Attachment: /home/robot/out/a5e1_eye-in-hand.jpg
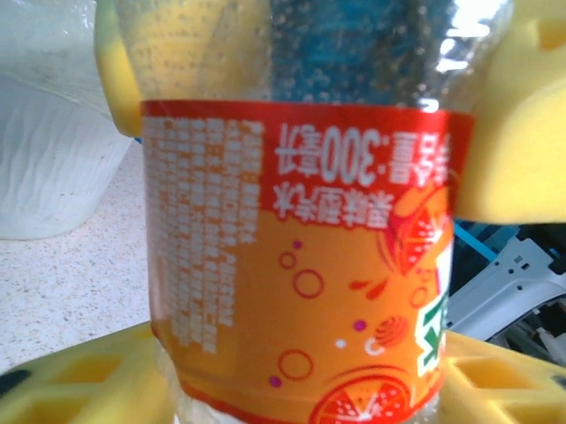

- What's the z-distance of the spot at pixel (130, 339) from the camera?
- 0.077 meters.
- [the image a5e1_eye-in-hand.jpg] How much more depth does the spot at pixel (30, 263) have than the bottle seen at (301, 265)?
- 0.341 meters.
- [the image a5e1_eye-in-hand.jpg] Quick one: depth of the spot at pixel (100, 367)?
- 0.068 meters.
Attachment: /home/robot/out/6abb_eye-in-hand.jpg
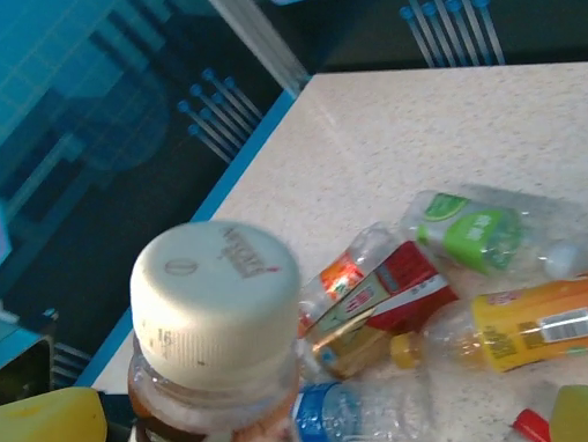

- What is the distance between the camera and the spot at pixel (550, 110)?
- 0.478 meters.
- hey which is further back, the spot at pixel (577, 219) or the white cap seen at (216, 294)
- The spot at pixel (577, 219).
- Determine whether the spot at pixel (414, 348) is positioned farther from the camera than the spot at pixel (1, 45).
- No.
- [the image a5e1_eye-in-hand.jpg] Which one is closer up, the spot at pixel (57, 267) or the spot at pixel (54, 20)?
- The spot at pixel (54, 20).
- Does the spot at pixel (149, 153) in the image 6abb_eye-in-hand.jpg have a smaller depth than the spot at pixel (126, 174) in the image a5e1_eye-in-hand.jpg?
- No.
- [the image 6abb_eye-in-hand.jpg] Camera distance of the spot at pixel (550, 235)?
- 0.397 meters.
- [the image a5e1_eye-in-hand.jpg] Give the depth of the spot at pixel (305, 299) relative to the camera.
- 0.054 meters.
